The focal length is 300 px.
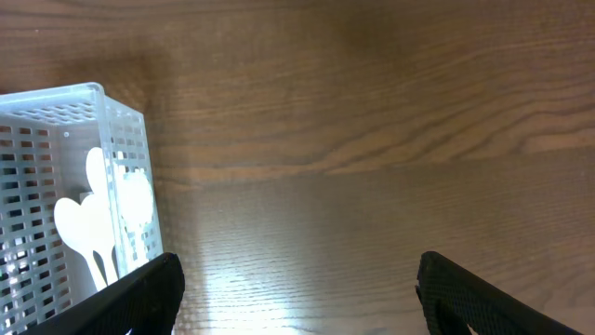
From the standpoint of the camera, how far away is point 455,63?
0.336 metres

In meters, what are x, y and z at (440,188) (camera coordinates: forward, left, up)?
(0.338, -0.164, -0.025)

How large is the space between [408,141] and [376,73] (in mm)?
84

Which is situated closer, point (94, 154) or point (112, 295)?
point (112, 295)

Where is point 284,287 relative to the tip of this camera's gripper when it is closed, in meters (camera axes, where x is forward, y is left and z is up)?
(0.247, 0.011, -0.102)

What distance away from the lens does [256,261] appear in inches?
13.45

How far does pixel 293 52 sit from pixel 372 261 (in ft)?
0.823

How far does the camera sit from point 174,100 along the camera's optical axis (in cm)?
34.0

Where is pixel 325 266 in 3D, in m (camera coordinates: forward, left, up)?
(0.341, -0.035, -0.113)

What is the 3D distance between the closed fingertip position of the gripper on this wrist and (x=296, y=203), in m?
0.245

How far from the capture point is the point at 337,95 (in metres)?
0.338

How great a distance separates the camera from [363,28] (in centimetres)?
33.7

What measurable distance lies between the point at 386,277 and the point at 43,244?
36.7 cm

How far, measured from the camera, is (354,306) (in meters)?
0.341

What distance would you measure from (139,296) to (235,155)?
0.889 ft

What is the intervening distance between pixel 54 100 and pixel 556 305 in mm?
554

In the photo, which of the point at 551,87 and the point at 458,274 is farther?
the point at 551,87

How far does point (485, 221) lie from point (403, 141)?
130mm

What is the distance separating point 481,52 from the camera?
336 mm

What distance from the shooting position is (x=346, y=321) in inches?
13.45

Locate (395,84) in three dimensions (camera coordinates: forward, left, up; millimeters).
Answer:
(337, -113, 92)

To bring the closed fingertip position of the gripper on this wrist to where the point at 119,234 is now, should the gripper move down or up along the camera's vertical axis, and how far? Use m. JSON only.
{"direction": "down", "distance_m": 0.022}

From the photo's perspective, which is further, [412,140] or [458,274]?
[412,140]

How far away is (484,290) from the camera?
67mm

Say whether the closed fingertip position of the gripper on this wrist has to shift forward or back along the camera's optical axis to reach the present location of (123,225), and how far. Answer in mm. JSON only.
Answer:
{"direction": "forward", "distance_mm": 164}
